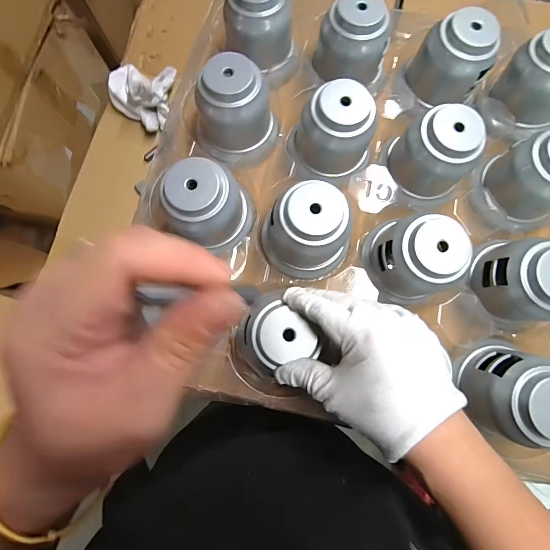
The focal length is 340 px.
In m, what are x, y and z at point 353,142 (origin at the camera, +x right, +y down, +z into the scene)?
(0.075, -0.129, 0.322)

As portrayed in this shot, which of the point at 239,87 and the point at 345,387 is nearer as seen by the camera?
the point at 345,387

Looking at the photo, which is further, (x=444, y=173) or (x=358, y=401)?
(x=444, y=173)

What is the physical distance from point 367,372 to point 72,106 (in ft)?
3.418

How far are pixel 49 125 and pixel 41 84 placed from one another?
92 mm

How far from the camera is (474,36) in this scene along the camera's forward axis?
0.315m

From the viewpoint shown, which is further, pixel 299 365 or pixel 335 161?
pixel 335 161

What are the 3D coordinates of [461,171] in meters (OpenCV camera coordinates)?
(0.179, -0.100, 0.321)

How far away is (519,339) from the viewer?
0.339 meters

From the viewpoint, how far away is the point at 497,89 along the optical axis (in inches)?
14.67

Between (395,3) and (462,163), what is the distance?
42.5 cm

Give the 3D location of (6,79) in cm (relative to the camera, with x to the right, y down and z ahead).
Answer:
(-57.2, -41.9, 70.8)

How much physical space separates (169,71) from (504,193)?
453 millimetres

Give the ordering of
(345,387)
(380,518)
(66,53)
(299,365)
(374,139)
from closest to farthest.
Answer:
(380,518) → (345,387) → (299,365) → (374,139) → (66,53)

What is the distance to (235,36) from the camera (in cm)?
36.2

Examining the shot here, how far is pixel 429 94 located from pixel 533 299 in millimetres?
237

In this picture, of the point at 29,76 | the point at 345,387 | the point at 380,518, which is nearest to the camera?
the point at 380,518

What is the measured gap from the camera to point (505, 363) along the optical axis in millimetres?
288

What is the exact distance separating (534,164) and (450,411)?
244mm

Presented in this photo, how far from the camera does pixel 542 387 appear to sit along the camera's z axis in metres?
0.261

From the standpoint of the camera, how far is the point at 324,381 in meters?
0.240

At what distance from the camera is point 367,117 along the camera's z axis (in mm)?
301

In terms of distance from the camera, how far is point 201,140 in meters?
0.374
